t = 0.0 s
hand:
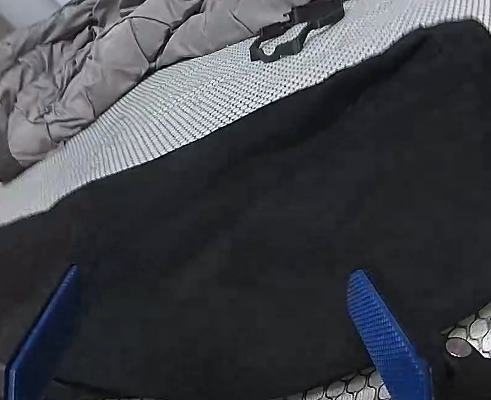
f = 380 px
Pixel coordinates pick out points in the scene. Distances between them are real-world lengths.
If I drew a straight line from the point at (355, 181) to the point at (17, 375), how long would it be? about 20.3 cm
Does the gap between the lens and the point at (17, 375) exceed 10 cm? no
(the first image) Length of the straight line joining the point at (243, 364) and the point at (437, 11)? about 43.0 cm
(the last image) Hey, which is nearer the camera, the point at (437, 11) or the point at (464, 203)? the point at (464, 203)
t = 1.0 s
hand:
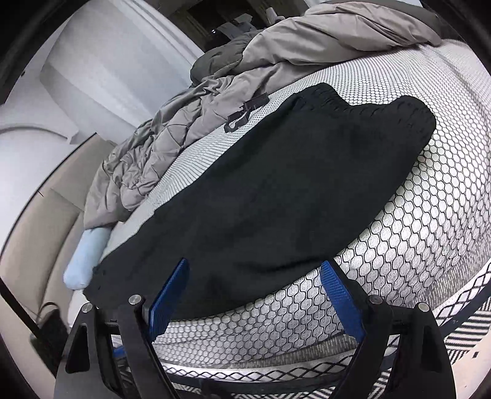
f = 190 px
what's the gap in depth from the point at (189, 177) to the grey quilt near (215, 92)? about 13.1 cm
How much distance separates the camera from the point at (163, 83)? about 132.8 cm
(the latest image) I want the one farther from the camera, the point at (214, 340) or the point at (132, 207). the point at (132, 207)
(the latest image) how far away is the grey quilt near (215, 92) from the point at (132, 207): about 58.0 cm
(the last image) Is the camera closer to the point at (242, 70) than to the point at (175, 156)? yes
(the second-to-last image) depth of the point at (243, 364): about 18.4 cm
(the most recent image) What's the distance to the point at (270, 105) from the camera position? about 42.7 cm
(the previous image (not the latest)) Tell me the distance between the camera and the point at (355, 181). about 22.4 cm
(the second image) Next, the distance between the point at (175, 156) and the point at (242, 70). about 42.9 cm
